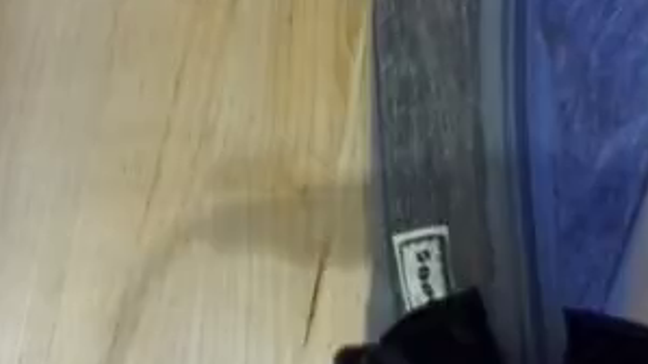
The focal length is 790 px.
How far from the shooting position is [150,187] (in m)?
0.284

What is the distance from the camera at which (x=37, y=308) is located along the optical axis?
0.282 metres

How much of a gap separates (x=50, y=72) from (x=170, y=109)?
49 millimetres

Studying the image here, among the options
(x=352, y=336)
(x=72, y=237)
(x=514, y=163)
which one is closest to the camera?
(x=514, y=163)

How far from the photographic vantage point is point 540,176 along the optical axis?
175 millimetres

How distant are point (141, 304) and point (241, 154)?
0.064m

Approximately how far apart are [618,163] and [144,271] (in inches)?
6.35

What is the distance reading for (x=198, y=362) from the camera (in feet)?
0.882

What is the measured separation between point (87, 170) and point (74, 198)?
0.011m

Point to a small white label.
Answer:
(423,271)

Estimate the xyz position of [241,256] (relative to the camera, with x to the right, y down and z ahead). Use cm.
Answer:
(-2.9, 2.6, 27.3)

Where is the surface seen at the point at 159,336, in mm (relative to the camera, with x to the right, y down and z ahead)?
(-58, 54, 273)

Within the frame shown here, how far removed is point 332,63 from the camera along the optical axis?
0.281 meters

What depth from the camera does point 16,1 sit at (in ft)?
1.005

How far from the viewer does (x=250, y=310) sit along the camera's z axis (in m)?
0.269

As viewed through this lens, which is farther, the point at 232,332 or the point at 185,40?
the point at 185,40

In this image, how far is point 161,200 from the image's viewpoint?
0.925ft

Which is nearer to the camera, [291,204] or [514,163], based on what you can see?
[514,163]
